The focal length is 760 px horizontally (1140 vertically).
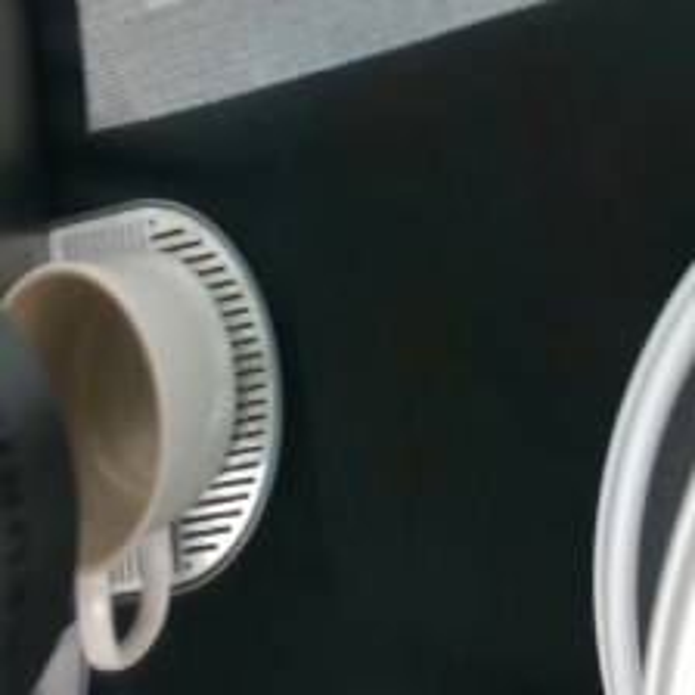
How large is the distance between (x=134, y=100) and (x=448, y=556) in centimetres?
25.2

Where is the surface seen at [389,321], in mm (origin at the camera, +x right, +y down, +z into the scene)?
(17, -10, 428)

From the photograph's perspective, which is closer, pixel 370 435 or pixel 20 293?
pixel 20 293

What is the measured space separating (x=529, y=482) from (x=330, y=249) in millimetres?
140

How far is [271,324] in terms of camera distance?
43.8cm

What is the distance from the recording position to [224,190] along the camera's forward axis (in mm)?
440

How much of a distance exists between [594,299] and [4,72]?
1.069ft

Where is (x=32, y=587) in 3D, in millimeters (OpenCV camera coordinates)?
(-100, 49, 236)

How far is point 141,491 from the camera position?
421mm

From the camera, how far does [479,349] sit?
1.378ft

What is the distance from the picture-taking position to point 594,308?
40.8cm

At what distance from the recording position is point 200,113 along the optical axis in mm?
440

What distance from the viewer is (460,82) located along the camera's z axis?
0.41m

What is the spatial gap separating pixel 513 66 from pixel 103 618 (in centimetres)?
27.7

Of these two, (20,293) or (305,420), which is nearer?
(20,293)

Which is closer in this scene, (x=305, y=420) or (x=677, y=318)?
(x=677, y=318)

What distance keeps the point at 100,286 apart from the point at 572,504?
0.832 feet

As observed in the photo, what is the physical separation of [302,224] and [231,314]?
0.05 m

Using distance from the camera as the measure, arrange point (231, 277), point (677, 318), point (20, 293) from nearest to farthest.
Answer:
1. point (20, 293)
2. point (677, 318)
3. point (231, 277)

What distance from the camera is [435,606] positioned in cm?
43.2

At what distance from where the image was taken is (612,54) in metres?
0.40

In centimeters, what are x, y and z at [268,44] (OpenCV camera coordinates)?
(-5.1, -11.4, 43.2)

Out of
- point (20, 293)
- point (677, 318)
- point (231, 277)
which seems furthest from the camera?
point (231, 277)
